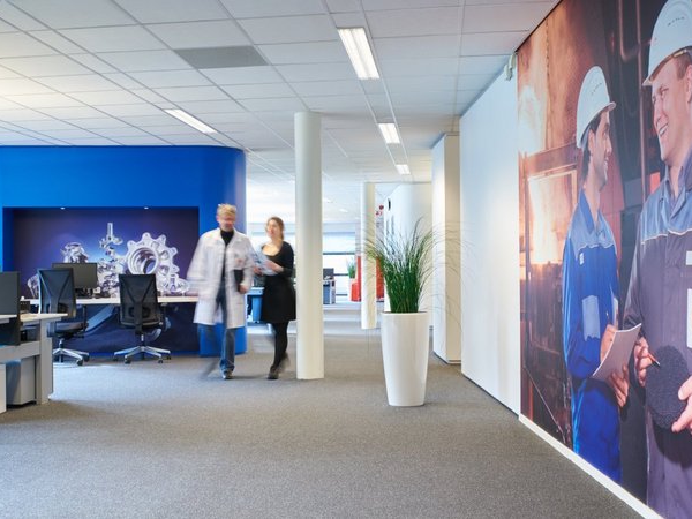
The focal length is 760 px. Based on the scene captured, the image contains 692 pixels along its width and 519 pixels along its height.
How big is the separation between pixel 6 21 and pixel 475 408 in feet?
13.3

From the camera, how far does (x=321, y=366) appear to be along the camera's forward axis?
7.16 meters

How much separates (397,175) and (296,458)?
9237mm

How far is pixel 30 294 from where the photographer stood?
9.11m

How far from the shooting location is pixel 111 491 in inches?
135

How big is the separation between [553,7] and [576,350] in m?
1.95

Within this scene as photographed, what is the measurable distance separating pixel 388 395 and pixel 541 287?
1672mm

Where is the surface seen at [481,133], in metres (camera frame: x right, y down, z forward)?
(1.16, -1.09, 6.56)

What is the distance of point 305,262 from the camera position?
7.09 metres

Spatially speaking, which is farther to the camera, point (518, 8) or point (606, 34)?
point (518, 8)

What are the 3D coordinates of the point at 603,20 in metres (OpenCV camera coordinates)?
(1.22, -1.13, 3.64)

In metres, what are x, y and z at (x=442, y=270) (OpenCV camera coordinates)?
(1.09, 0.12, 8.61)

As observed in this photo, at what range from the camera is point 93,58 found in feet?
17.2

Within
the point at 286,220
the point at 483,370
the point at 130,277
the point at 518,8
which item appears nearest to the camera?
the point at 518,8

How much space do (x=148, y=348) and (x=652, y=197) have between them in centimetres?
660

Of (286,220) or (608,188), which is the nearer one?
(608,188)

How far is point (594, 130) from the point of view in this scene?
3745 mm

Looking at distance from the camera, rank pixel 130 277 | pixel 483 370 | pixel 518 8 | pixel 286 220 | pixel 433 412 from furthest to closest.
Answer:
pixel 286 220
pixel 130 277
pixel 483 370
pixel 433 412
pixel 518 8

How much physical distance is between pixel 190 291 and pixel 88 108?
241 centimetres

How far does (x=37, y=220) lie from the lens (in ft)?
30.4

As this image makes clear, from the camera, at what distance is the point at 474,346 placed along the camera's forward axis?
22.7 ft

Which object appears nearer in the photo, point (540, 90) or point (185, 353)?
point (540, 90)

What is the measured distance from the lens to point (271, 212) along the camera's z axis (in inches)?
770
